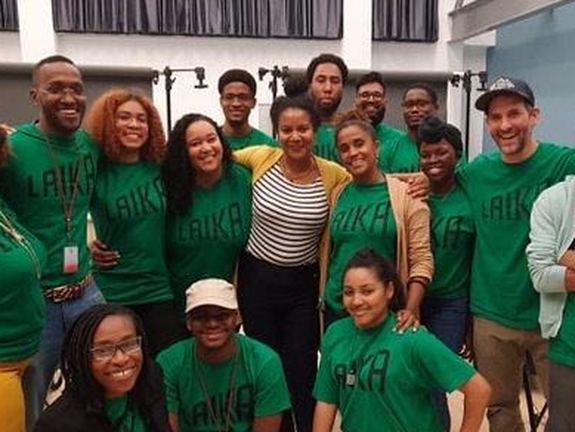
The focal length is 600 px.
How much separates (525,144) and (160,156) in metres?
1.18

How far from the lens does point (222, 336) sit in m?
1.71

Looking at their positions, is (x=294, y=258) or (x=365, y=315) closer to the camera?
(x=365, y=315)

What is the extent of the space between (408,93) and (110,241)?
1596 mm

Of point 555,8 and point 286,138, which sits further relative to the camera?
point 555,8

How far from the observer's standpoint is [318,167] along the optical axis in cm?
215

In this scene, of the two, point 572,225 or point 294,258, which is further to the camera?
point 294,258

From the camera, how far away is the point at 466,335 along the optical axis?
7.01ft

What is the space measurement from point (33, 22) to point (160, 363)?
5.85 meters

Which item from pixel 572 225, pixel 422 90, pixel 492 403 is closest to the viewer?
pixel 572 225

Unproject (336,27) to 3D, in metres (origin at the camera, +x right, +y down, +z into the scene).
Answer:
(0.58, -2.16, 7.04)

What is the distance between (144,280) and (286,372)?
61 centimetres

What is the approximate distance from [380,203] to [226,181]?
53 cm

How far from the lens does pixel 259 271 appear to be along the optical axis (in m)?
2.10

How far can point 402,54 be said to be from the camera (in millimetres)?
7422

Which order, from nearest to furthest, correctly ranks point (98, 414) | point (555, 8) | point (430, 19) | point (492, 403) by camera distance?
point (98, 414)
point (492, 403)
point (555, 8)
point (430, 19)

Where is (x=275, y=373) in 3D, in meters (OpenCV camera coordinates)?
(-0.03, 0.47, 1.79)

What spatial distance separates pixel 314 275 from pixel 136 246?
622 mm

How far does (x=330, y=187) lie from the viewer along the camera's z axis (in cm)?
213

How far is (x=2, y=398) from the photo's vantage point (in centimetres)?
143

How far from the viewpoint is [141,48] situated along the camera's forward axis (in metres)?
6.86

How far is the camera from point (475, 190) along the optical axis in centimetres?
201

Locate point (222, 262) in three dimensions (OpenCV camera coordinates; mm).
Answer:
(-217, 162, 2059)
